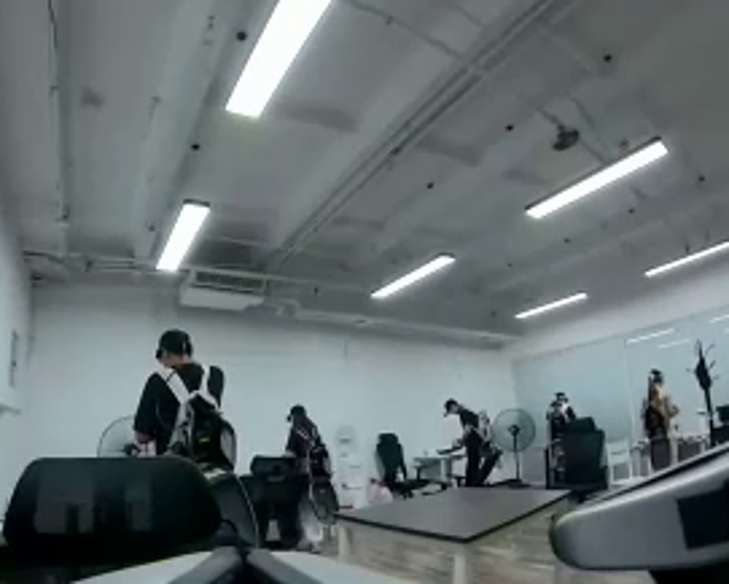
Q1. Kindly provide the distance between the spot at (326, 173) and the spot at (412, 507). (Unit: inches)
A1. About 107.9 in

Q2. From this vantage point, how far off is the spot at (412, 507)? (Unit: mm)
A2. About 2072 mm

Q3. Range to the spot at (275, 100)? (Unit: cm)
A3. About 271.9 cm

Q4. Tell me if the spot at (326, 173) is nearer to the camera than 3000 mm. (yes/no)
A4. No

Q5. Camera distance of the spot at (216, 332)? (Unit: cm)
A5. About 462.2 cm

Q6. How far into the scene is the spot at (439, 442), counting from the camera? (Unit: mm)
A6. About 6089 mm

